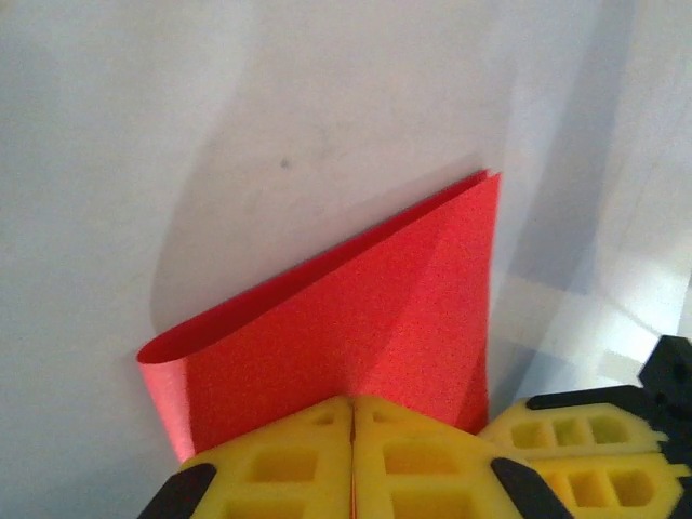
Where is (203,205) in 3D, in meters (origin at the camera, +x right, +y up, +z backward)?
(-0.022, 0.008, -0.065)

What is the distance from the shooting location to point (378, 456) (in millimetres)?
66

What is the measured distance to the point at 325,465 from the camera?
0.064 m

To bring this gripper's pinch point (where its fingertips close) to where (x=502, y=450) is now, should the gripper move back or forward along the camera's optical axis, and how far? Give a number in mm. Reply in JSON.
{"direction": "back", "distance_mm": 25}

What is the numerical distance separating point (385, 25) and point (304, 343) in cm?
6.3

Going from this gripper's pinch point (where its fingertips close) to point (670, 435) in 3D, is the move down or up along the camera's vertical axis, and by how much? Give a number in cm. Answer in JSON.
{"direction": "down", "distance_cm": 1.9}

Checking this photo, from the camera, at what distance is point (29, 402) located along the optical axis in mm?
55

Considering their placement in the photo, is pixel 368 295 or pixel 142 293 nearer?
pixel 142 293

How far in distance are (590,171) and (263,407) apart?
16.6cm

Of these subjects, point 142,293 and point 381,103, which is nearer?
point 142,293

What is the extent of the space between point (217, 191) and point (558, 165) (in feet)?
0.430

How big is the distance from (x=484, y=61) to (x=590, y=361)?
0.698 ft

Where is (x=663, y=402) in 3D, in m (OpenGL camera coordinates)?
(0.113, -0.051, -0.150)

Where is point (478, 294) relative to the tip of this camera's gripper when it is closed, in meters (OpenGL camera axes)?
(0.039, 0.024, -0.036)

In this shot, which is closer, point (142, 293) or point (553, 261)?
point (142, 293)

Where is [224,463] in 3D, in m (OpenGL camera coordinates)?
(-0.019, -0.031, -0.065)

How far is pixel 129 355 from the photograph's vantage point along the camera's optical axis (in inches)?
2.46

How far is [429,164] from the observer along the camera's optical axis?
101 mm

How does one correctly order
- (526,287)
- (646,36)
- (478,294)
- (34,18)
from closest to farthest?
1. (34,18)
2. (478,294)
3. (526,287)
4. (646,36)

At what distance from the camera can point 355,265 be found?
0.289 ft

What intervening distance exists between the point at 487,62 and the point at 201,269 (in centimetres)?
8.8

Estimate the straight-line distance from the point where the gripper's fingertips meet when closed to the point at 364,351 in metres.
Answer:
0.014

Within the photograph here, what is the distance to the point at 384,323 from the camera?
0.100m

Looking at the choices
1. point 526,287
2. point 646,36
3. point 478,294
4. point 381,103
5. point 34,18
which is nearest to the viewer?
point 34,18

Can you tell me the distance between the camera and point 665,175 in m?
0.273

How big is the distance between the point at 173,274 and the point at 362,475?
0.134 feet

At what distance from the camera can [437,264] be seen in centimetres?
10.9
